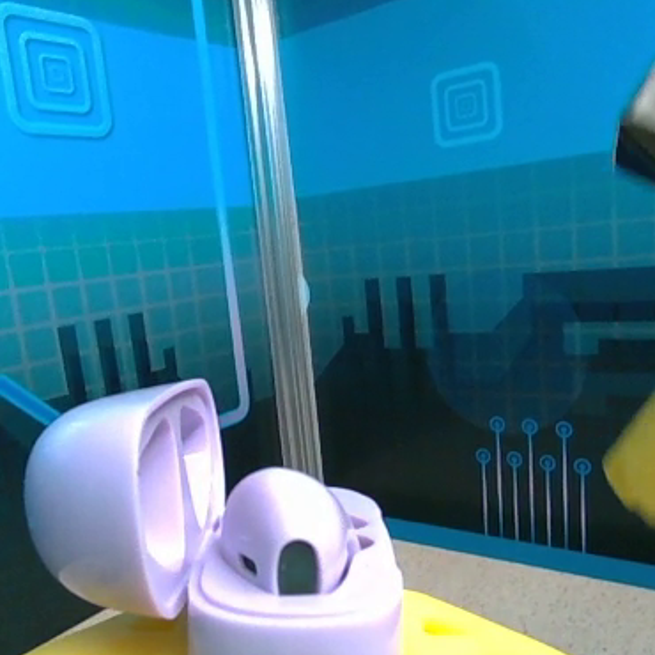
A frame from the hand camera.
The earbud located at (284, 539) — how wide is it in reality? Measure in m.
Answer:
0.013 m
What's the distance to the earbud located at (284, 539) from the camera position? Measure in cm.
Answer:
6.1 cm
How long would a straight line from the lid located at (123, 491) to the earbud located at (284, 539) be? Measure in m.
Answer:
0.016 m
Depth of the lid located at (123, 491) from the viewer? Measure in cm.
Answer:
6.5 cm
